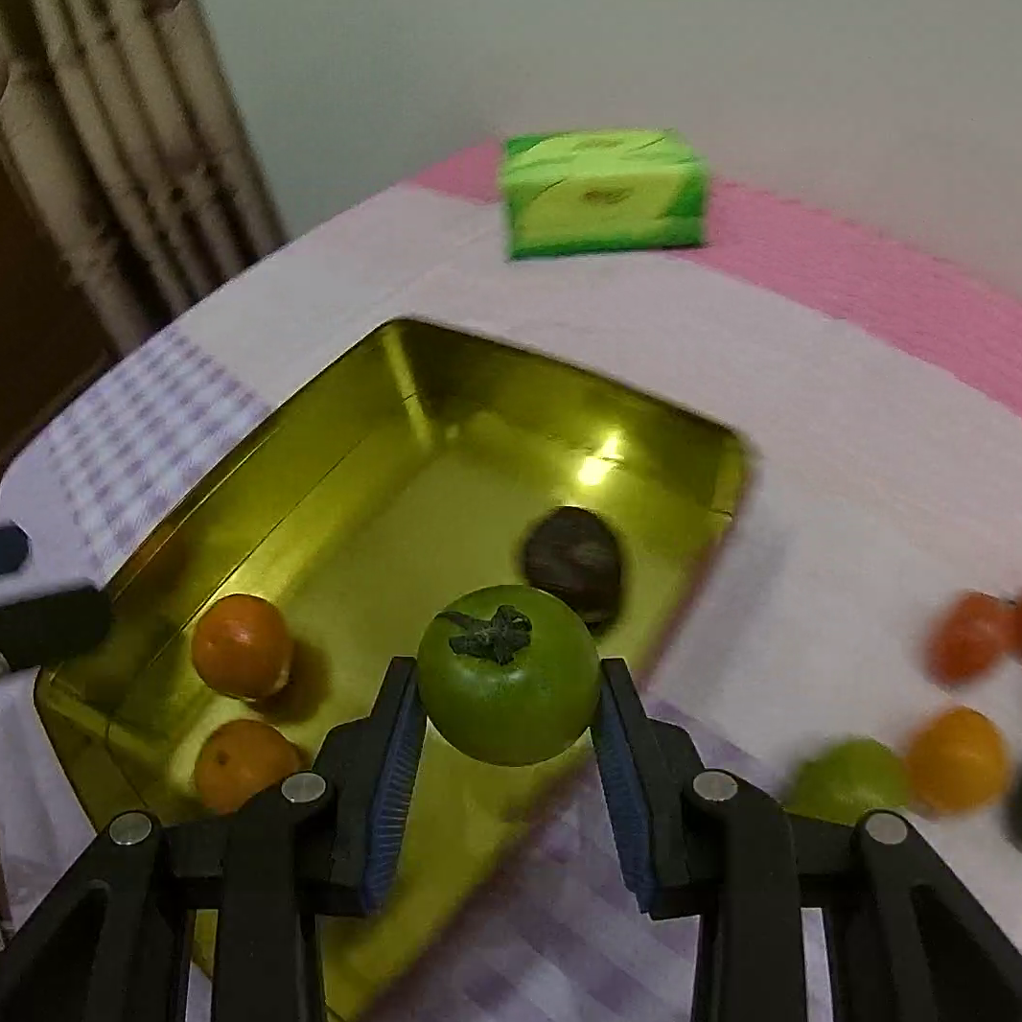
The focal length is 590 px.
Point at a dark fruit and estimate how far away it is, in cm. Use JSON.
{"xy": [572, 563], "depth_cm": 19.7}
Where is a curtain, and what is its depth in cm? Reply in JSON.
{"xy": [98, 110], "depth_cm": 63.2}
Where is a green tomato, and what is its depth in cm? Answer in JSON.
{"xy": [507, 687], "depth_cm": 10.2}
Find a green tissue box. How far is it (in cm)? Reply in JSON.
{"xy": [603, 192], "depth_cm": 32.2}
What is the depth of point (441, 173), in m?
0.49
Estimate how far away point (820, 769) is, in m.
0.14
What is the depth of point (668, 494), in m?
0.24
